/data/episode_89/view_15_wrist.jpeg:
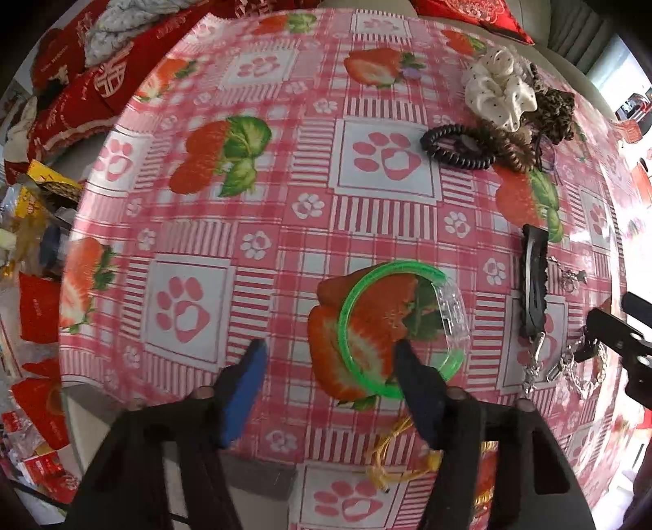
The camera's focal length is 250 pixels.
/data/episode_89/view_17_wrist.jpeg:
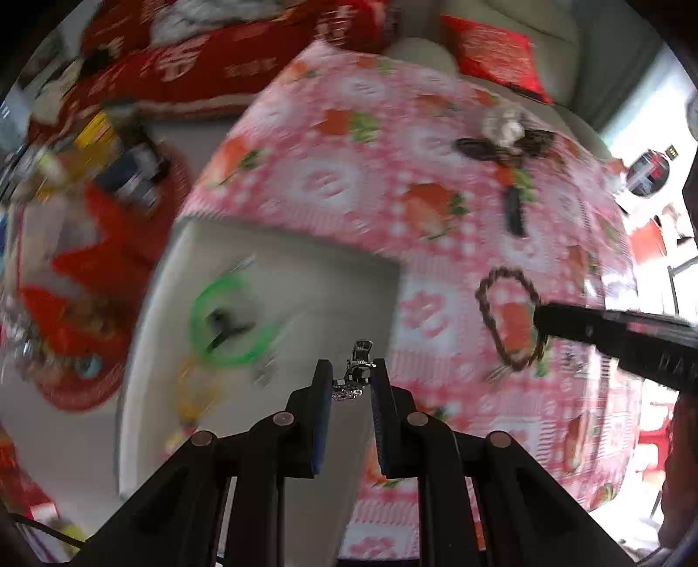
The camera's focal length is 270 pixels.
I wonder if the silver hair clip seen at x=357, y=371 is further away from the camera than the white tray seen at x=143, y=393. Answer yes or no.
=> no
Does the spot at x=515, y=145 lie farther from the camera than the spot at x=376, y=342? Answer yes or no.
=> yes
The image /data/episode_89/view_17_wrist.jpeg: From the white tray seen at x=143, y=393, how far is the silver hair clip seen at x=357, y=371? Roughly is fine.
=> 217 millimeters
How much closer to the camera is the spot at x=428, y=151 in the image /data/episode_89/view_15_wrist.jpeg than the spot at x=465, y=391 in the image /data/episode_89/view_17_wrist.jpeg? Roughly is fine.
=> 77 millimeters
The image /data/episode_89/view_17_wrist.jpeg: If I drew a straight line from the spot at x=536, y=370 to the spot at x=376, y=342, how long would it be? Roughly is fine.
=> 189 millimeters
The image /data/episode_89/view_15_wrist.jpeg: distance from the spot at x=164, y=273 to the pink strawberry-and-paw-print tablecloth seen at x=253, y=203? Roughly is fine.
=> 82 millimeters
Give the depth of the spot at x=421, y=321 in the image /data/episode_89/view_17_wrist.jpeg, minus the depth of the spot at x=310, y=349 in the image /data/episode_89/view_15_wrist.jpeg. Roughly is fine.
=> 103 millimeters
